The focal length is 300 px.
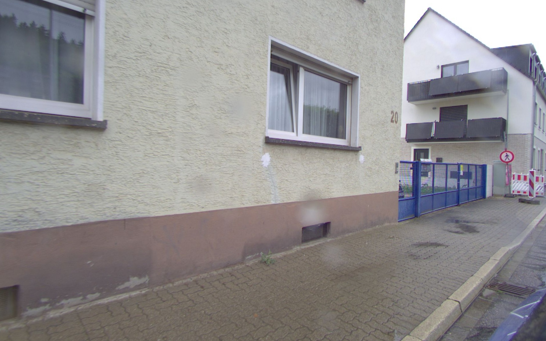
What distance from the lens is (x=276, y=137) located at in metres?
4.59

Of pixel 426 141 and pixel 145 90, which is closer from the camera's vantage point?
pixel 145 90

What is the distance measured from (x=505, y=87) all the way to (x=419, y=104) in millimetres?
5306

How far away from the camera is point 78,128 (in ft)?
8.93

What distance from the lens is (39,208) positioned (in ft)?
8.36

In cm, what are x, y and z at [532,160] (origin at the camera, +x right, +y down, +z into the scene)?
(1546, -57, 1800)

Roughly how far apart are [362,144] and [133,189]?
447 cm

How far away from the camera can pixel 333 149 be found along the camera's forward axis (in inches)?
214

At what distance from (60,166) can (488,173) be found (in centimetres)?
1627

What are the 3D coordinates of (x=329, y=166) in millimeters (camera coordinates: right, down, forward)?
(984, -74, 5350)

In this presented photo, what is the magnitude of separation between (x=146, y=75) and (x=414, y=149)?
2329 centimetres

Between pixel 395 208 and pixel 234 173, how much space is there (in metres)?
4.83

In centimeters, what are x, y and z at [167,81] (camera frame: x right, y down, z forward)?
(-114, -92, 327)

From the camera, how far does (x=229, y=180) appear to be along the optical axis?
3887mm

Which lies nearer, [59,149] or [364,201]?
[59,149]

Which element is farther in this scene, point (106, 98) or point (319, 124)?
point (319, 124)

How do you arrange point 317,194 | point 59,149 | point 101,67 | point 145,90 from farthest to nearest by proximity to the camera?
1. point 317,194
2. point 145,90
3. point 101,67
4. point 59,149

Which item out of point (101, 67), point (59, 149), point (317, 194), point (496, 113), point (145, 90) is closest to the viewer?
point (59, 149)

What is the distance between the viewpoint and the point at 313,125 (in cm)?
581

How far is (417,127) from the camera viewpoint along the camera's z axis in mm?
21449

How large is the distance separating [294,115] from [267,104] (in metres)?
0.83

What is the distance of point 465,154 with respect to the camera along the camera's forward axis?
20.6 m

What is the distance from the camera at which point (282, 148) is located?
454cm
